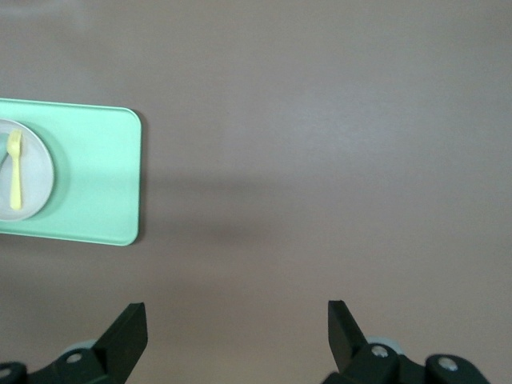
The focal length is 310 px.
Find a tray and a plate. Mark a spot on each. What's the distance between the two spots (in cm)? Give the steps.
Tray: pixel (97, 184), depth: about 60.0 cm
Plate: pixel (36, 171), depth: about 59.6 cm
Gap in the image plane: about 12.0 cm
Depth gap = 60.0 - 59.6 = 0.4 cm
Distance = sqrt(gap in the image plane^2 + depth gap^2) = sqrt(12.0^2 + 0.4^2) = 12.0 cm
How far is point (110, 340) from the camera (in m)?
0.115
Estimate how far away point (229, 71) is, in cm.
55.5
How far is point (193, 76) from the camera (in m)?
0.561
